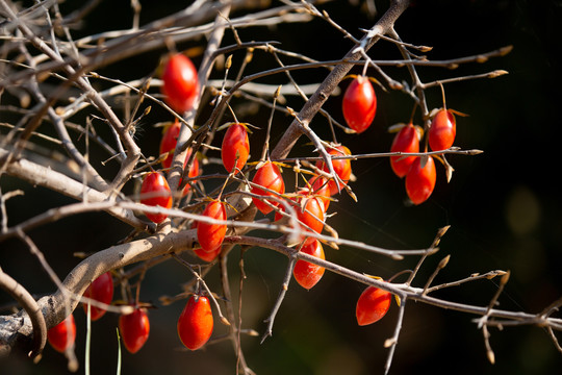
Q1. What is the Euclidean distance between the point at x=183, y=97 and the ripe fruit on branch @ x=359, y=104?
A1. Just about 10.7 cm.

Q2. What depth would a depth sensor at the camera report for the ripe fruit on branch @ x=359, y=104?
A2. Looks like 37.0 cm.

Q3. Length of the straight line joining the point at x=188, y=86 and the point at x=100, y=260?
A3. It comes to 11.6 cm.

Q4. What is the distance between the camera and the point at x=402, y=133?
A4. Approximately 42.4 cm.

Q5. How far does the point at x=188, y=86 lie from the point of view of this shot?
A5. That's 29.0 cm.

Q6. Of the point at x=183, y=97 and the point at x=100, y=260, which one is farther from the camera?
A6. The point at x=100, y=260 is further away.

